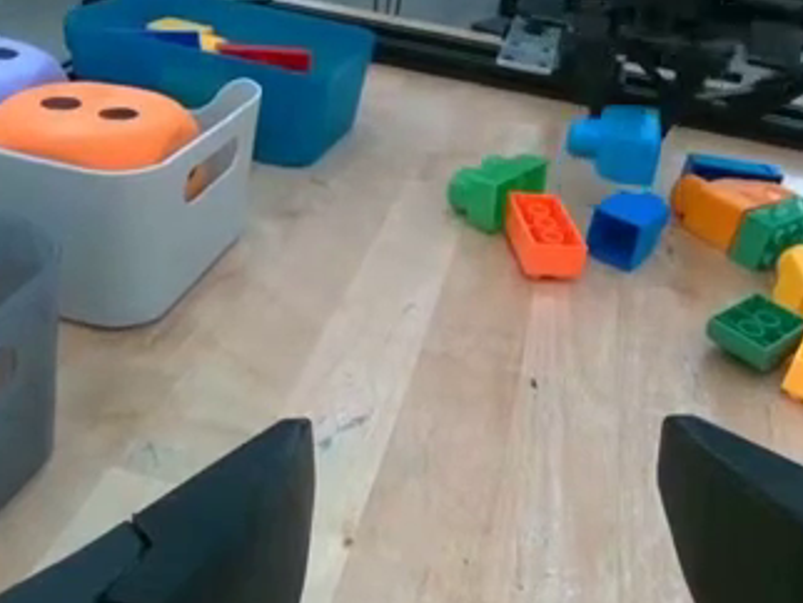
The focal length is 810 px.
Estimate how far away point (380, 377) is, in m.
0.37
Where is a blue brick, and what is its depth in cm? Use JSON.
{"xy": [632, 215], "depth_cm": 47.6}
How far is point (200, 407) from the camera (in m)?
0.34
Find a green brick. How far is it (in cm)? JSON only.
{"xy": [754, 330], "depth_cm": 41.0}
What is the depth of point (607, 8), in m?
0.51
